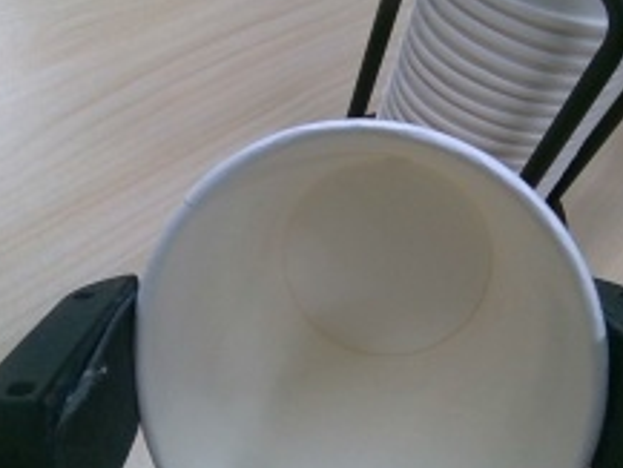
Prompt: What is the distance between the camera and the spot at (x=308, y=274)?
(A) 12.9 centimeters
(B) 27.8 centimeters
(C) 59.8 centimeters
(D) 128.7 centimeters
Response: A

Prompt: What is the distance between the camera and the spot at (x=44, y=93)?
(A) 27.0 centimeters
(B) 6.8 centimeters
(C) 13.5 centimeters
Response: A

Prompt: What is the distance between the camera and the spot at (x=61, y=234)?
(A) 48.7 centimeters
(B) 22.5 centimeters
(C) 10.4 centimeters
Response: B

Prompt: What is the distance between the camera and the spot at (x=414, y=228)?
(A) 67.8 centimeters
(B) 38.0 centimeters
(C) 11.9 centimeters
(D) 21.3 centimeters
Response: C

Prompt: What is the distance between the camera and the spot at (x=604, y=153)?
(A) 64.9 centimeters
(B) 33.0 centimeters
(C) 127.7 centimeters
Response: B

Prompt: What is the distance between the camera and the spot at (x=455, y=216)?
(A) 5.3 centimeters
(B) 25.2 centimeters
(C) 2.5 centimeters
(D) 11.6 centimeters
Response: D

